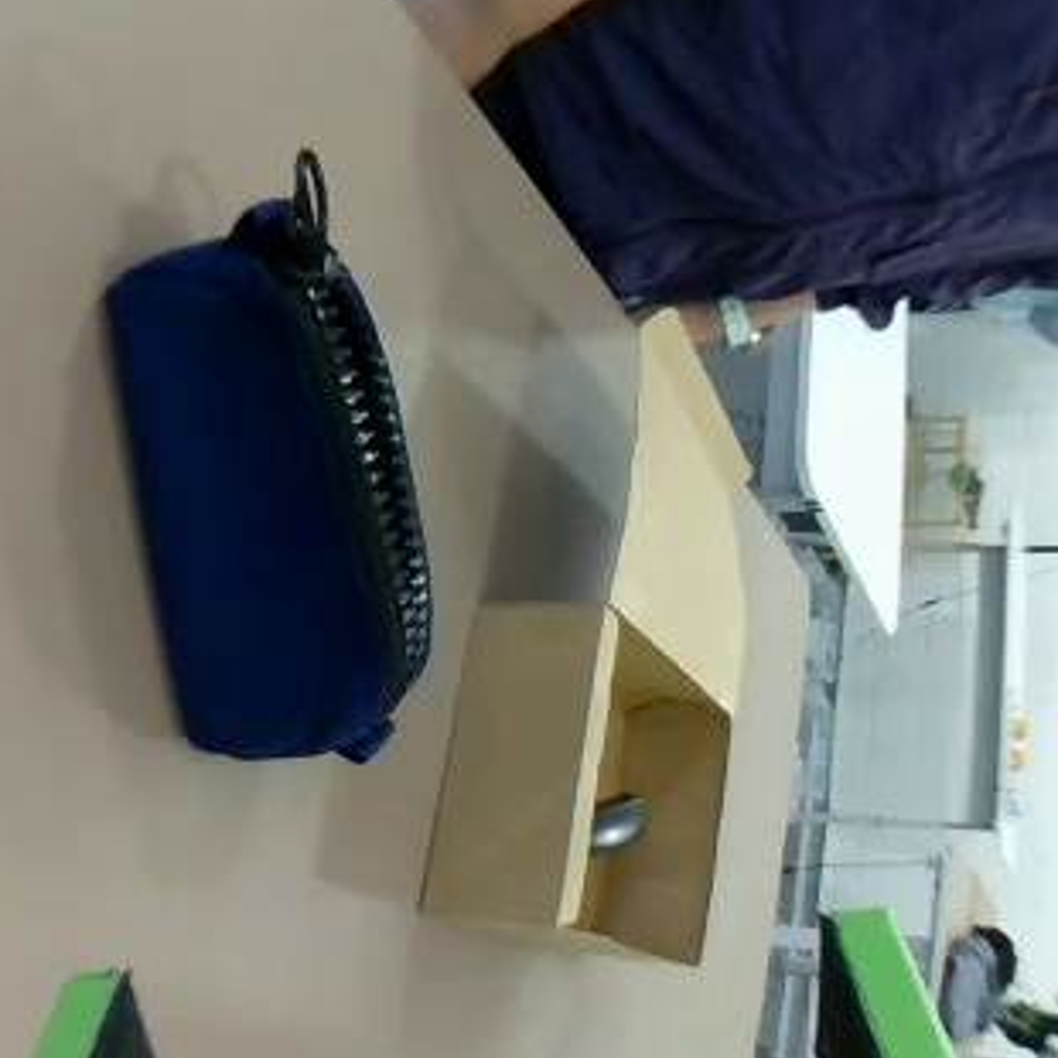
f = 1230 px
> Would you say the dark pouch or the box is farther from the camera? Reply in plain English.
The box is further away.
> How long is the dark pouch physically? Reply in plain English.
Estimated 8.0 inches.
> Calculate the distance from the box at pixel (585, 704) to the dark pouch at pixel (281, 523). Reply in plain English.
Looks like 10.0 inches.
